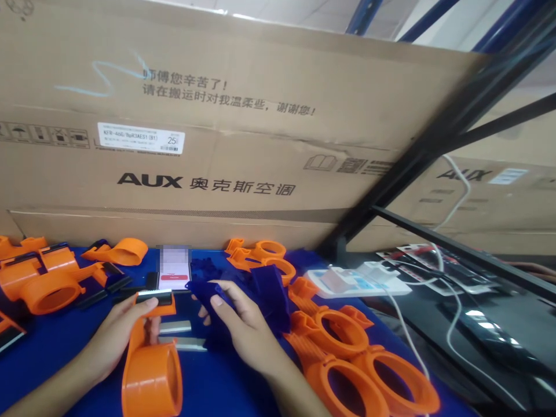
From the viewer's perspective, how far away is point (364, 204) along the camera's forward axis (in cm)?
59.2

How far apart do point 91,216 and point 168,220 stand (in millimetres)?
182

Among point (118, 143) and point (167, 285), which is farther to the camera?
point (167, 285)

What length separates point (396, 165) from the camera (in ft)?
1.807

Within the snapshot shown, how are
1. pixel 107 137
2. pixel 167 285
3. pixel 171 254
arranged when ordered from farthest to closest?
pixel 171 254
pixel 167 285
pixel 107 137

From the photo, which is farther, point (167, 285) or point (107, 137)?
point (167, 285)

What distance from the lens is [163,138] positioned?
0.886ft

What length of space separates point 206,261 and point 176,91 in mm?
475

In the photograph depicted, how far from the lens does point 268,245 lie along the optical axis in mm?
579

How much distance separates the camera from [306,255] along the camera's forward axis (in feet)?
2.234

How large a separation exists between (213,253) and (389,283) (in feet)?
1.401

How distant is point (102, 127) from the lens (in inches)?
8.18

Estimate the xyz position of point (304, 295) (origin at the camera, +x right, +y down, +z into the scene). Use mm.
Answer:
(47, 252, 480)

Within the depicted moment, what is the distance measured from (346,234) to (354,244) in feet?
0.408

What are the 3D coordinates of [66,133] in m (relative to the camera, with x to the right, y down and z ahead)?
(-0.318, -0.163, 0.184)

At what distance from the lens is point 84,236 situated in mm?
324

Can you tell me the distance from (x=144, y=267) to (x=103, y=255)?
0.345ft

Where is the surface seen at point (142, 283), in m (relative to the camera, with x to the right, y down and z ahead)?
(-0.276, 0.224, 0.331)

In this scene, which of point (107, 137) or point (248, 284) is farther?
point (248, 284)

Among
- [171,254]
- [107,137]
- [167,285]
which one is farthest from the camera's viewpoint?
[171,254]

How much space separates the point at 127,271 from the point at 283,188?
0.444 m

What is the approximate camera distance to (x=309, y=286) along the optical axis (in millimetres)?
466

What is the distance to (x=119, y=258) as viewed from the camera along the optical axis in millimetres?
326
